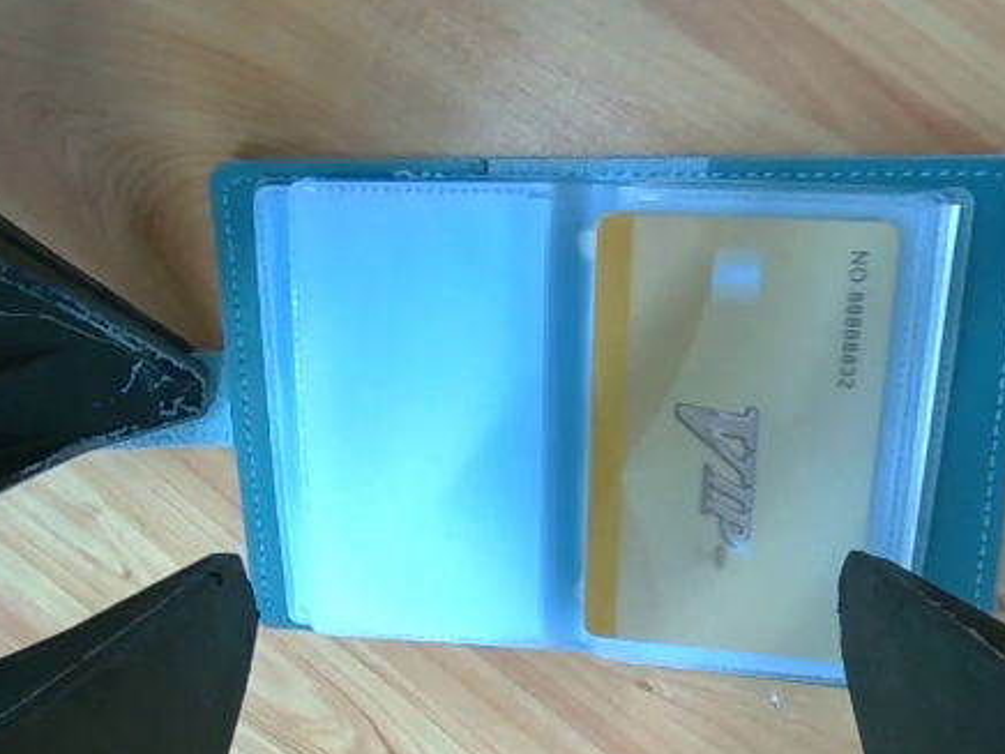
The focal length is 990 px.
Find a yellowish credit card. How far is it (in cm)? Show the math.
Position in the image: (738, 300)
Edge pixels: (731, 648), (748, 217)
Size in pixels = √((748 - 731)² + (648 - 217)²) = 431 px
Real size ≈ 8.5 cm
Depth = focal length × real size / size in pixels = 990 × 8.5 / 431 = 19.5 cm
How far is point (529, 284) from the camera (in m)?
0.19
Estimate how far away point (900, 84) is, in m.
0.17
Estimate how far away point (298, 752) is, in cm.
25.2
